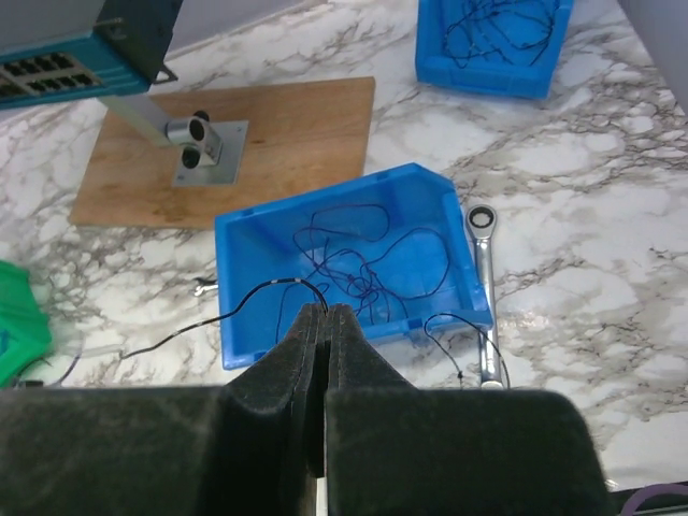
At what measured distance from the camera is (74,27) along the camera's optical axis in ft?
0.718

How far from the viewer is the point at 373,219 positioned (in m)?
0.453

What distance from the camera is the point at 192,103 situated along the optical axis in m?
0.627

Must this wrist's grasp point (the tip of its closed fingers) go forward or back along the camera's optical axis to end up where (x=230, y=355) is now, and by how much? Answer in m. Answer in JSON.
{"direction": "forward", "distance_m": 0.220}

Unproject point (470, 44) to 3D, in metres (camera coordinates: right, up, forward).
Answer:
(0.158, 0.276, 0.536)

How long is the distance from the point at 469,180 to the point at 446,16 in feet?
0.682

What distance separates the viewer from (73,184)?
661 mm

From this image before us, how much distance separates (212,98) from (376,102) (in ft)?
0.814

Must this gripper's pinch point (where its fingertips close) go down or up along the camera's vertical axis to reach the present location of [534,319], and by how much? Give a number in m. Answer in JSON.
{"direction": "down", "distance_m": 0.040}

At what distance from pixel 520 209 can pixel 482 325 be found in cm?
16.0

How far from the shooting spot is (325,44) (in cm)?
61.6

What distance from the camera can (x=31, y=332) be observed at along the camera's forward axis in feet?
1.761

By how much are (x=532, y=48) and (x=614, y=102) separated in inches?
4.65

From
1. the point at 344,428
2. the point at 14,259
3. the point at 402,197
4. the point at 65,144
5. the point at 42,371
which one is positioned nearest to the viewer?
the point at 344,428

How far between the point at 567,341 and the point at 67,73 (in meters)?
0.455

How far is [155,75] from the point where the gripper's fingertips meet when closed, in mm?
189

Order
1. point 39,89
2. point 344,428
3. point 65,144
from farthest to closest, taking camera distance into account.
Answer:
point 65,144, point 39,89, point 344,428

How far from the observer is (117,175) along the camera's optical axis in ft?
2.043

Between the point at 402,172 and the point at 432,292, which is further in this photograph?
the point at 432,292

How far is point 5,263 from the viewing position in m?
0.590

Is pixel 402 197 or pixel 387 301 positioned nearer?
pixel 402 197

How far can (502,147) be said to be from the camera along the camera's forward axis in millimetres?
491

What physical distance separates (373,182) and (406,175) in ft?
0.102

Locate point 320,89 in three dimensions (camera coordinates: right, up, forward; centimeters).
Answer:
(-3.5, 23.2, 57.2)

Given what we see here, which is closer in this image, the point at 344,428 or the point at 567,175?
the point at 344,428

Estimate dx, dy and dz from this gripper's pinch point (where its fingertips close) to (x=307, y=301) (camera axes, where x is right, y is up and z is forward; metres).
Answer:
(-0.039, -0.028, 0.337)

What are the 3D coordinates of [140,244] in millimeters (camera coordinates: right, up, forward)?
(-288, 22, 586)
